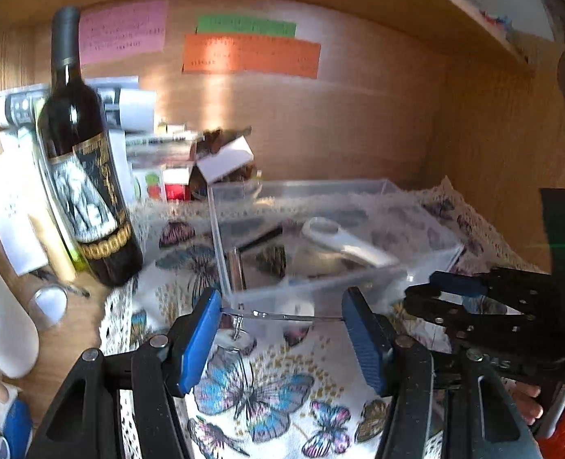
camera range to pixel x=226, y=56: 28.9 centimeters
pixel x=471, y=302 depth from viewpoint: 25.3 centimeters
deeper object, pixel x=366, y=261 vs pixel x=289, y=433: pixel x=366, y=261
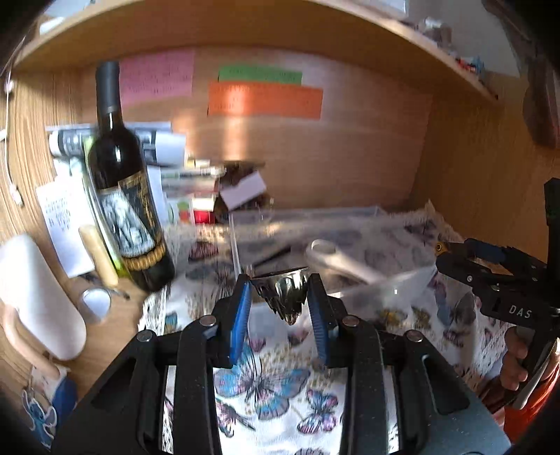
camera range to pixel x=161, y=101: 27.9 centimeters
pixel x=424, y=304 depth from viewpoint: 26.1 centimeters
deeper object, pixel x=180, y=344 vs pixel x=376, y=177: pixel x=376, y=177
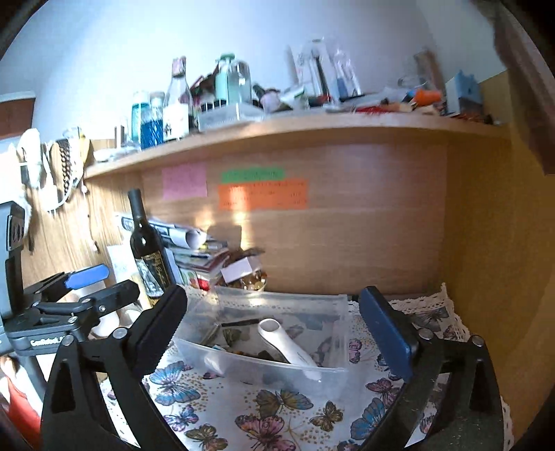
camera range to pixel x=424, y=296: 35.4 centimeters
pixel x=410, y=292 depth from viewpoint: 42.6 centimeters
